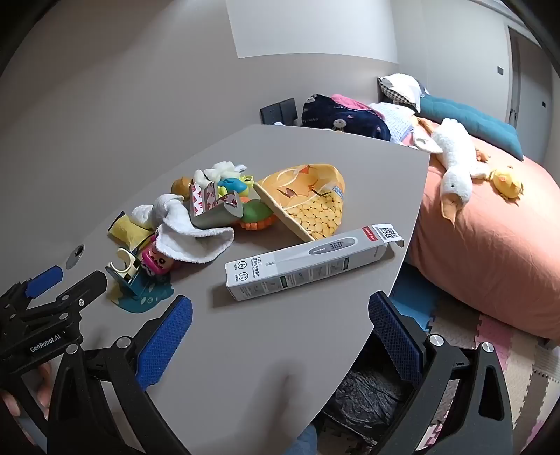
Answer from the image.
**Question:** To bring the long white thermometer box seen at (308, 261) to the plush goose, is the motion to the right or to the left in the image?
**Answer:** right

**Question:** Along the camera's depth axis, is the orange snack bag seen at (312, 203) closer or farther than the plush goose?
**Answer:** closer

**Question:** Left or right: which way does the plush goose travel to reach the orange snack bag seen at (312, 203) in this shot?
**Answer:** left

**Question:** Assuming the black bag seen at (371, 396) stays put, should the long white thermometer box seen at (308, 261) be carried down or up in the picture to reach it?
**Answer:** down

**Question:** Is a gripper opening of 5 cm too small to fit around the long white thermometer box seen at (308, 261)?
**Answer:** no

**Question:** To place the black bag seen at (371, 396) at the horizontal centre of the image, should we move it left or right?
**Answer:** left

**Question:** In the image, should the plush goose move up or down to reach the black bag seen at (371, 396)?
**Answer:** down

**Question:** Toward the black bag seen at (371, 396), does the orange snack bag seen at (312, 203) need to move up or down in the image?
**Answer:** down

